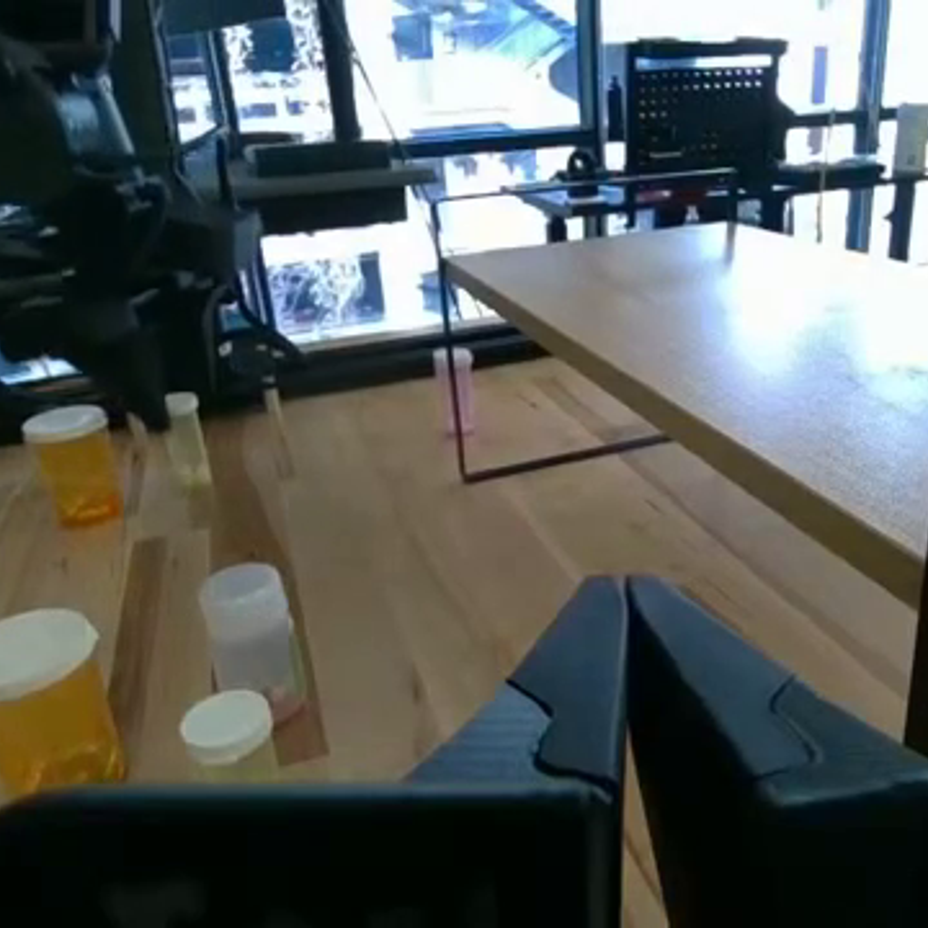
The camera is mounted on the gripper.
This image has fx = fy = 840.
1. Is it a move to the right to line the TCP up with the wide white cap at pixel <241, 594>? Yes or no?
No.
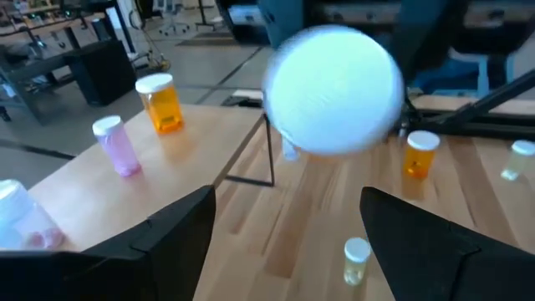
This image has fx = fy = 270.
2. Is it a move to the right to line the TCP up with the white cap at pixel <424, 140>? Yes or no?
Yes.
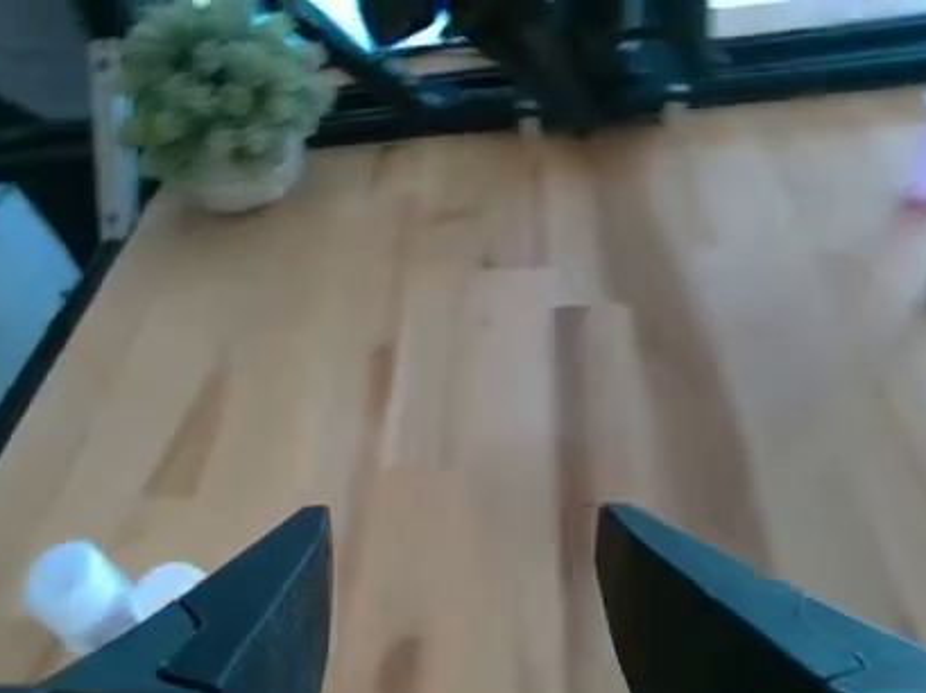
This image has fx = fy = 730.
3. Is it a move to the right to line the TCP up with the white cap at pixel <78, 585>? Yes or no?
No.
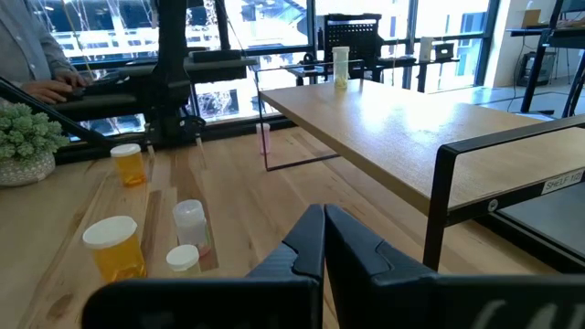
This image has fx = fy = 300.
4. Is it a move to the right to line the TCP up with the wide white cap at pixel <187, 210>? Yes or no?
No.
